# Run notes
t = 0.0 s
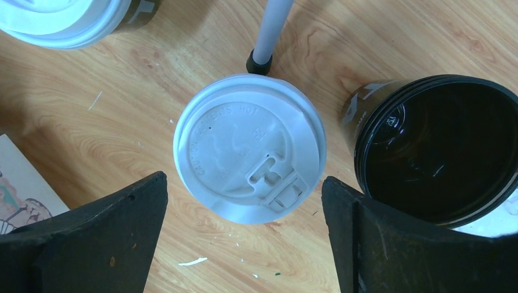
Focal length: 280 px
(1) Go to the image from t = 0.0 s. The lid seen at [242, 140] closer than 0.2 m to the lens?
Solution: Yes.
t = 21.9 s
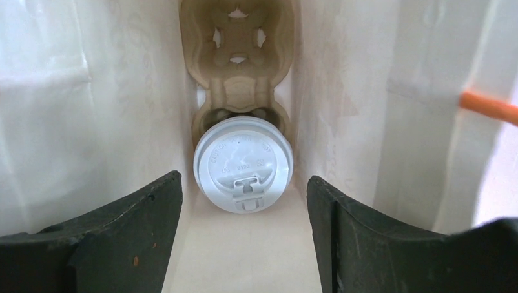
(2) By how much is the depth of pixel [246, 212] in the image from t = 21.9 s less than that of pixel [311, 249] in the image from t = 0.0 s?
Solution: 0.049 m.
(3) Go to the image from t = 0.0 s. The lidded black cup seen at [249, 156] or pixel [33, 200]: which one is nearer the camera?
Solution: The lidded black cup seen at [249, 156].
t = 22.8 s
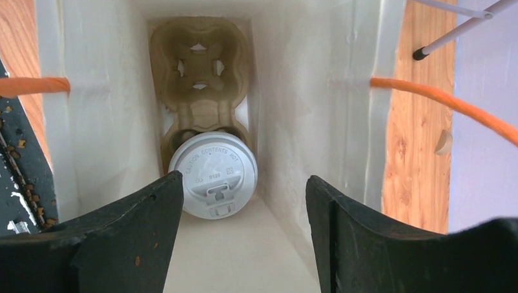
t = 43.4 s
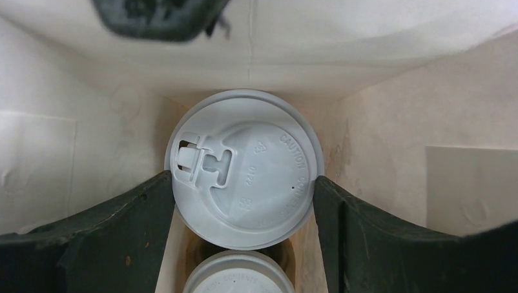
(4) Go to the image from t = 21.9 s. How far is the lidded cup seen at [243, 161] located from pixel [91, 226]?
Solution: 0.173 m.
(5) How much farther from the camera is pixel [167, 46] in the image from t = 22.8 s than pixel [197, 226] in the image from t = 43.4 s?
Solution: 0.136 m.
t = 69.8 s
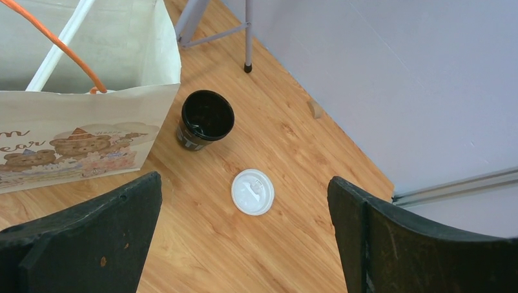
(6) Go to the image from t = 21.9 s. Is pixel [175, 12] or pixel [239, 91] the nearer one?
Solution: Pixel [175, 12].
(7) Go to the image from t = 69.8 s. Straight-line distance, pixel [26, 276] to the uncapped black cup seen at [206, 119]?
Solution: 0.466 m.
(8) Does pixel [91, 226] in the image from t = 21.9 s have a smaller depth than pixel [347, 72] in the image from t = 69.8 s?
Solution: Yes.
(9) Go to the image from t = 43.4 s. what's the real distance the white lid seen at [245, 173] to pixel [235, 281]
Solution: 0.057 m.
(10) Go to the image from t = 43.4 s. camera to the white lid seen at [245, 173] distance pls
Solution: 0.145 m.
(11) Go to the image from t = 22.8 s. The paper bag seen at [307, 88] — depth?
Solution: 0.187 m.
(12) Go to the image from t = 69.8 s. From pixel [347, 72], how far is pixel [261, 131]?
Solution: 0.259 m.
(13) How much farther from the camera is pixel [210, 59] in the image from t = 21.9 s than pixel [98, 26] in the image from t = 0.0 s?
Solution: 0.108 m.
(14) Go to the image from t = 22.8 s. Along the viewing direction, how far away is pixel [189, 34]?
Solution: 0.277 m.
